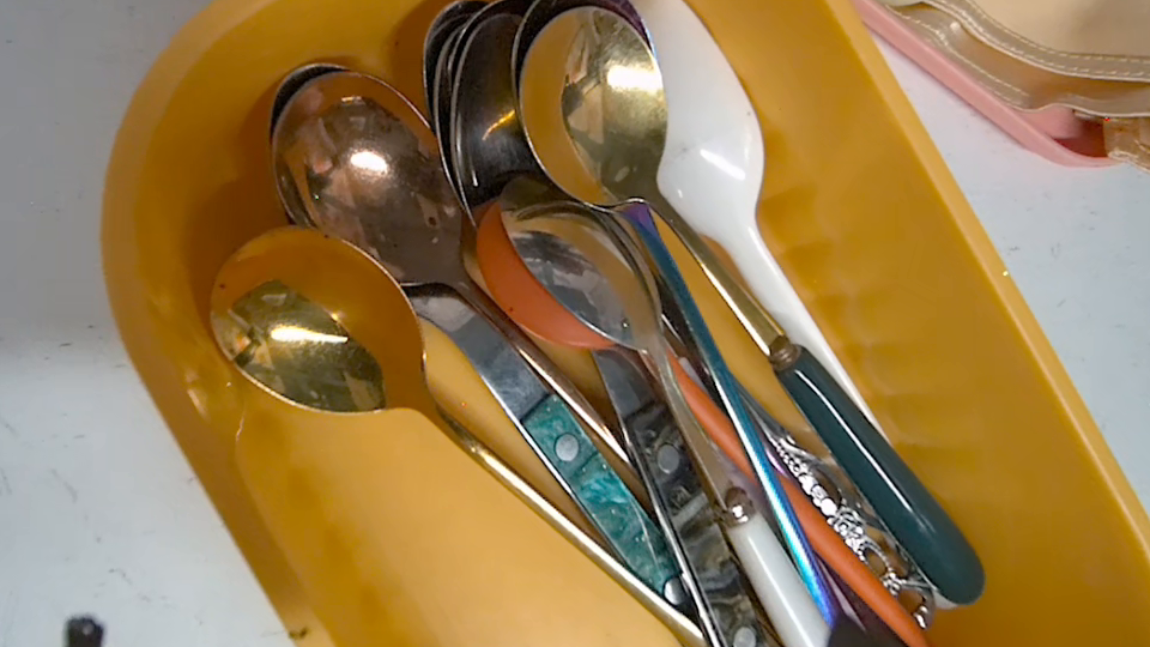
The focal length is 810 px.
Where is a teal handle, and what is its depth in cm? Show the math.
Pixel: (920, 522)
Endpoints: (794, 359), (976, 599)
Span in the image = √((976 - 794)² + (599 - 359)²) = 301 px
True span ≈ 8.2 cm
Distance from the camera = focal length · true span / span in the image = 810 · 8.2 / 301 = 22.1 cm
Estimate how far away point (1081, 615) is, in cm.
19.8
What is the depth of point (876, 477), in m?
0.217
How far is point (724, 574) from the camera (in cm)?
20.3
